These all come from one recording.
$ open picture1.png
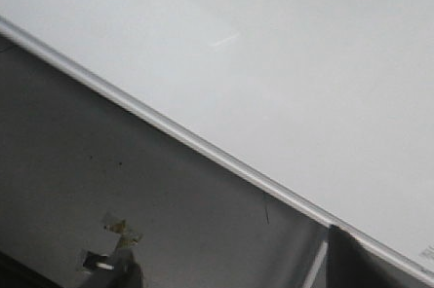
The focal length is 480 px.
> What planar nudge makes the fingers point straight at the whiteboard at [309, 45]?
right by 2.4 inches and up by 0.6 inches
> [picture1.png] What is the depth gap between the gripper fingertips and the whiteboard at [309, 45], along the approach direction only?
approx. 11.6 inches
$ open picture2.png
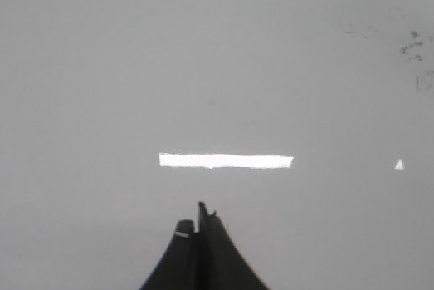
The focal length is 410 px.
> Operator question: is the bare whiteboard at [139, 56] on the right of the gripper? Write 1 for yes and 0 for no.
0
